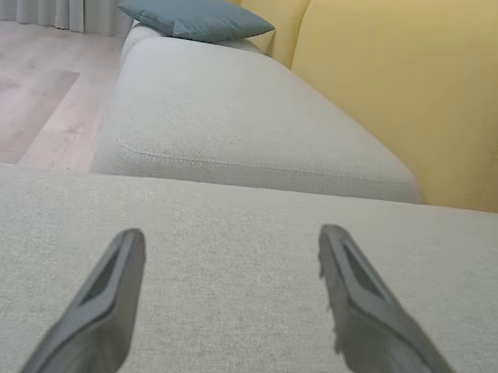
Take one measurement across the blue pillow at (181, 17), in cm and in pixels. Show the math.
True span: about 56.8 cm
Edges: (129, 15), (268, 21)
Apparent span = sqrt((268 - 129)^2 + (21 - 15)^2) = 139 px
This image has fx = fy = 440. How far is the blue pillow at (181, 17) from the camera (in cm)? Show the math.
Depth = focal length * true span / apparent span = 440 * 56.8 / 139 = 179.8 cm
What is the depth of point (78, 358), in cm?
7.1
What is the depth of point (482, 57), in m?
0.72
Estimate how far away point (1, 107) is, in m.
1.67
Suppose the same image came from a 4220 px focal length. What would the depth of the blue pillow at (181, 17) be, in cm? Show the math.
Depth = focal length * true span / apparent span = 4220 * 56.8 / 139 = 1724.4 cm
